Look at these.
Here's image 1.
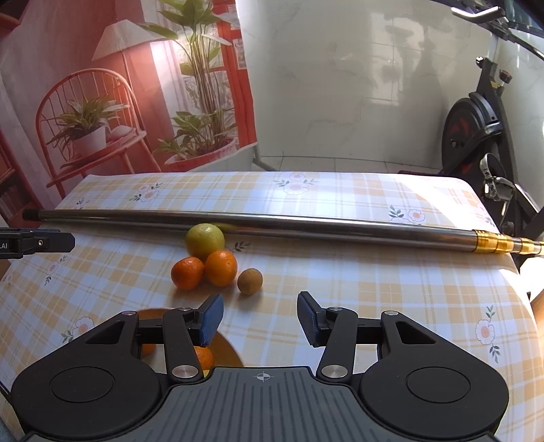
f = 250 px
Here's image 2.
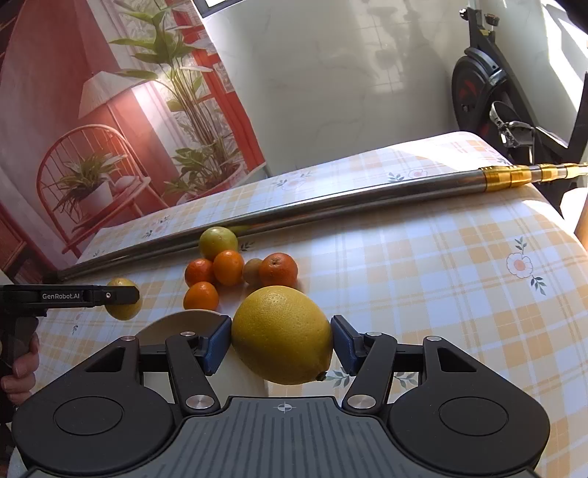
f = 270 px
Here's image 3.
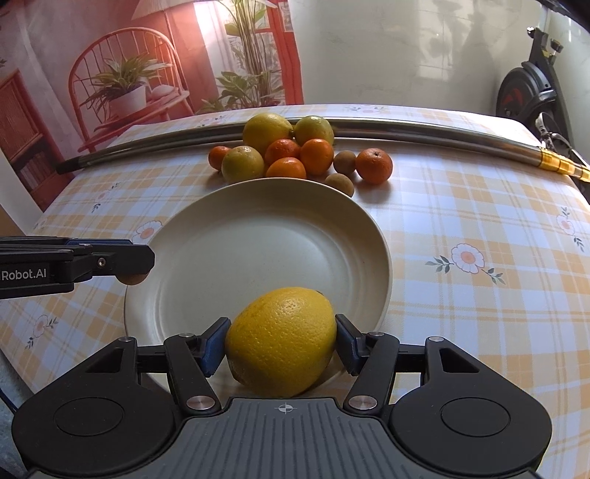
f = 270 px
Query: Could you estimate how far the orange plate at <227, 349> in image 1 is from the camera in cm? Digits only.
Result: 19.8
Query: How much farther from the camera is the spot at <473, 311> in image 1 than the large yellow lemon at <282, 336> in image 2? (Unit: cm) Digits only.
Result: 8.2
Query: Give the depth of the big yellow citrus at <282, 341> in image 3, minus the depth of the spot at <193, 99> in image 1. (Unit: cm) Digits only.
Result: -77.8
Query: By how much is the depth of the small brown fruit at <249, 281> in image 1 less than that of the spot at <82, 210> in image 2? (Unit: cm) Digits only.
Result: 56.0
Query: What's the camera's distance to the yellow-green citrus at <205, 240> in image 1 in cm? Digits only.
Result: 28.0
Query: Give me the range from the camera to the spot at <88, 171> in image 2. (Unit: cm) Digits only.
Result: 77.2
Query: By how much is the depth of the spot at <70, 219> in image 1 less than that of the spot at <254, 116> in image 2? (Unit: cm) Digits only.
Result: 82.4
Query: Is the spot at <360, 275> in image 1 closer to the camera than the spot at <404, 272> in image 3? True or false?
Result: False.
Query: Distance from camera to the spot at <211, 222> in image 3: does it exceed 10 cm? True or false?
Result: True.
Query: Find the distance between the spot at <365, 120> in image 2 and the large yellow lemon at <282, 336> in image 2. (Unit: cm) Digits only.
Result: 135.5
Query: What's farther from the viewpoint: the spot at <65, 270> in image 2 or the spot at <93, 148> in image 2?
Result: spot at <93, 148> in image 2
